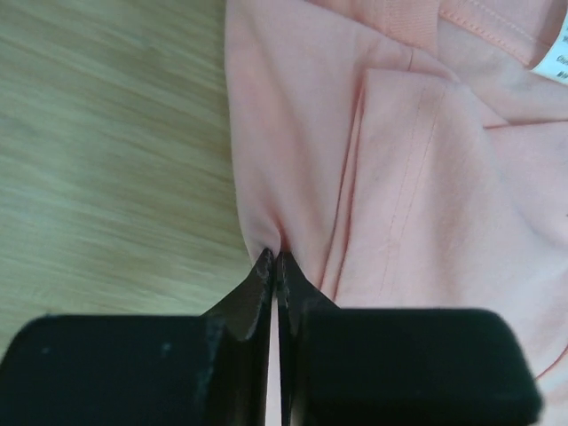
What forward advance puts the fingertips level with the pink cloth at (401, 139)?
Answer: The pink cloth at (401, 139): 3.7 centimeters.
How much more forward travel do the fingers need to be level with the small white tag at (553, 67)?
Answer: Approximately 6.0 centimeters.
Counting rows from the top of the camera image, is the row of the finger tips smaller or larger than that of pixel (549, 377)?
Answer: The row number is smaller for the finger tips.
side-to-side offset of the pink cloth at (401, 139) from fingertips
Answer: Probably 5.3 centimeters to the right.
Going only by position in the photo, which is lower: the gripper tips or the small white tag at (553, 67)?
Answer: In the photo, the gripper tips appear lower than the small white tag at (553, 67).
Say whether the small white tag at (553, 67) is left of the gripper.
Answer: No.
